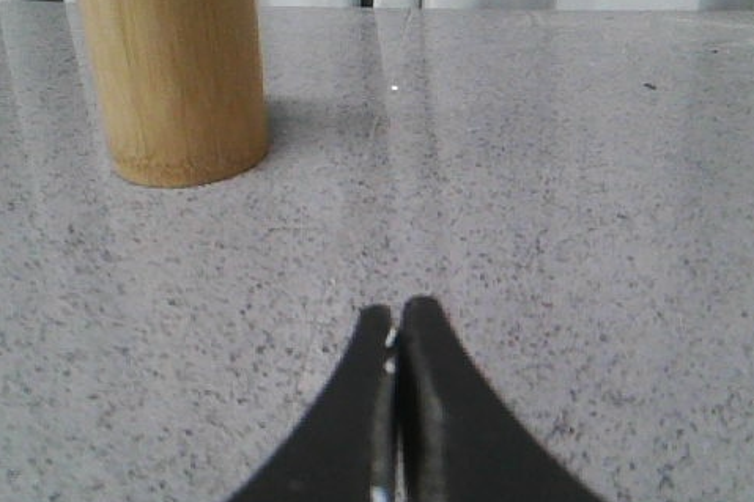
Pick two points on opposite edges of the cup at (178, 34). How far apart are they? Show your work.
Physical span ≈ 7.5 cm
Opposite edges: (88, 44), (257, 26)
Span in the image = √((257 - 88)² + (44 - 26)²) = 170 px
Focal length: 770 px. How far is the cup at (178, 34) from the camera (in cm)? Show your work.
Depth = focal length × physical span / span in the image = 770 × 7.5 / 170 = 34.0 cm
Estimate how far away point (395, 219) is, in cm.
34.2
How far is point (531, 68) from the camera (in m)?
0.525
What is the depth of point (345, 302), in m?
0.288
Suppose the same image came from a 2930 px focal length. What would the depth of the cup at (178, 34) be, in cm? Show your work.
Depth = focal length × physical span / span in the image = 2930 × 7.5 / 170 = 129.3 cm
